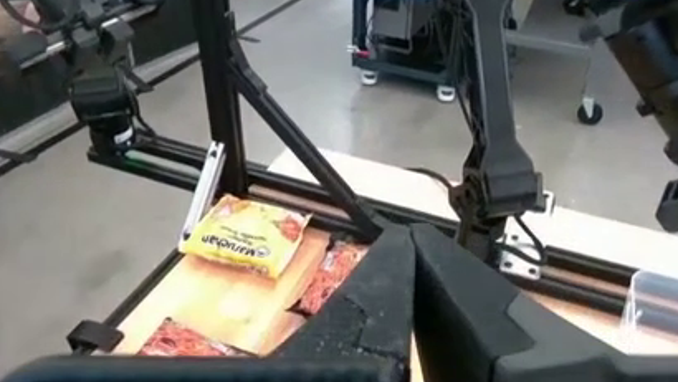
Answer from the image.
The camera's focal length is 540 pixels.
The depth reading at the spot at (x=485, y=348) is 6cm.
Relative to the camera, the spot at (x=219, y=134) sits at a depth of 73cm.
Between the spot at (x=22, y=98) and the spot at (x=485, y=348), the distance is 284cm.
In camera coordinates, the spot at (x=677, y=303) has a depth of 64cm.
